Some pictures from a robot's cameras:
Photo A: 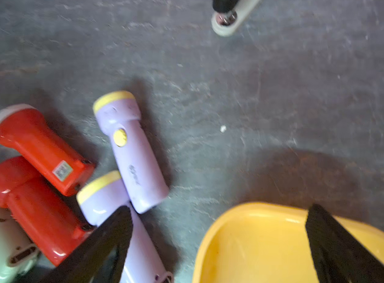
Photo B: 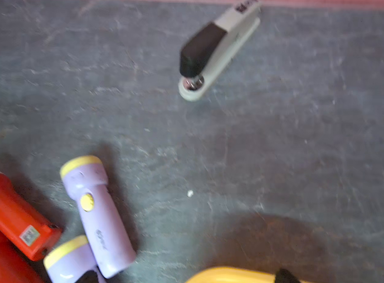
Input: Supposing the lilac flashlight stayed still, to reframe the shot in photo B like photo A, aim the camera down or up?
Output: down
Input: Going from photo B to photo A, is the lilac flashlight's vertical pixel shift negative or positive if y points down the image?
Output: negative
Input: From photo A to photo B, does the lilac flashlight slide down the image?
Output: yes
